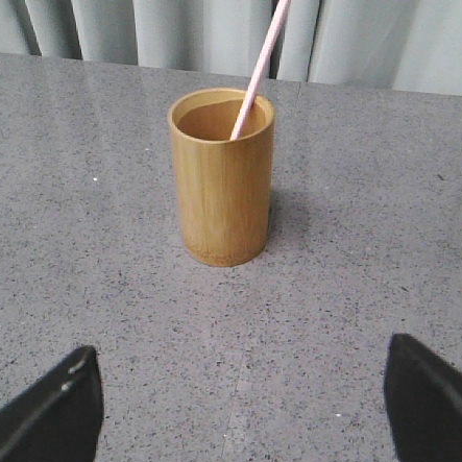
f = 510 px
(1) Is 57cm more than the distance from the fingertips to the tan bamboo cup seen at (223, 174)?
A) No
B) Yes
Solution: B) Yes
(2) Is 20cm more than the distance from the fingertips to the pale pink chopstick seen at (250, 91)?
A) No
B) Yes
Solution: A) No
